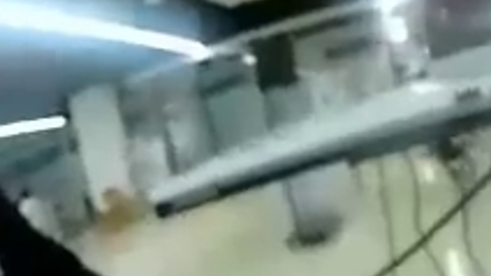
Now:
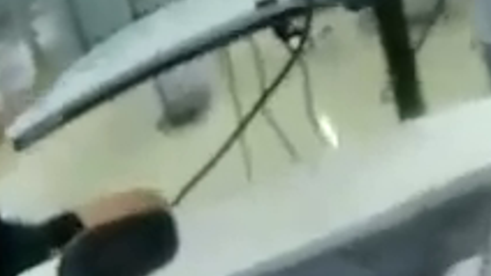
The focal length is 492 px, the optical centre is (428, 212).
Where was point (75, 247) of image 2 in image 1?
out of view
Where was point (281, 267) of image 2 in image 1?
out of view
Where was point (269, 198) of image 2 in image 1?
out of view
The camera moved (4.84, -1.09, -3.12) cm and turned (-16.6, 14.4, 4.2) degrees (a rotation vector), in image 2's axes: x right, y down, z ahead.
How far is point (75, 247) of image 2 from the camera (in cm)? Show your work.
Same point in image 1: out of view, so can't triangulate
Estimated depth: about 25.6 cm
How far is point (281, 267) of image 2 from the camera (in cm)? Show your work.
Same point in image 1: out of view, so can't triangulate
Estimated depth: about 24.9 cm
